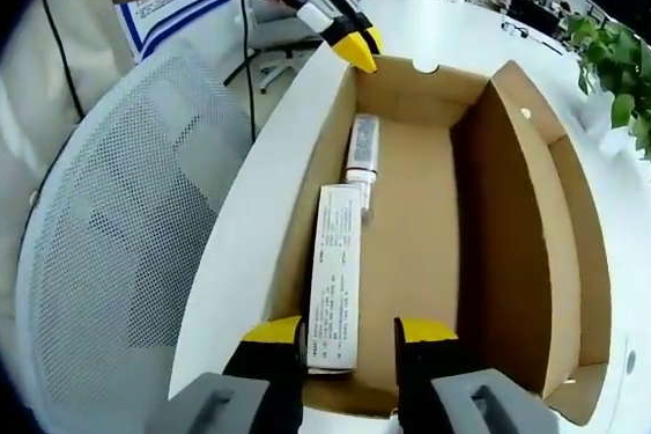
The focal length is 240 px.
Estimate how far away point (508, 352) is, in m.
0.12
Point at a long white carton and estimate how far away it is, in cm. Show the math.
Location: (333, 294)
Opposite edges: (313, 277), (359, 280)
Size in the image = √((359 - 313)² + (280 - 277)²) = 46 px
Real size ≈ 2.6 cm
Distance = focal length × real size / size in the image = 240 × 2.6 / 46 = 13.6 cm
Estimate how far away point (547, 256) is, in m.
0.11
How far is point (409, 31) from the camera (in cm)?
47.5
